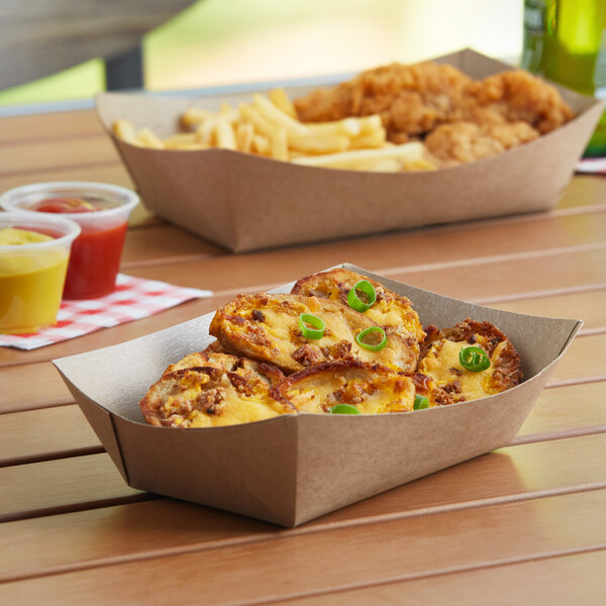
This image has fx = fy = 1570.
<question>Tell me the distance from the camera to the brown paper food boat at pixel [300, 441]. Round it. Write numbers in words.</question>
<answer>Fifty-one centimetres.</answer>
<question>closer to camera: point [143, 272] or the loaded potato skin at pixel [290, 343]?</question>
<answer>The loaded potato skin at pixel [290, 343].</answer>
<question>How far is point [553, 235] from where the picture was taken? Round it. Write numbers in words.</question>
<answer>Eighty-four centimetres.</answer>
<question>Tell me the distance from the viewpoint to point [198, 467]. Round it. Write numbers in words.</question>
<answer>Fifty-three centimetres.</answer>
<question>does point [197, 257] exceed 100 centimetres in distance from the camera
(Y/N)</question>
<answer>N.</answer>
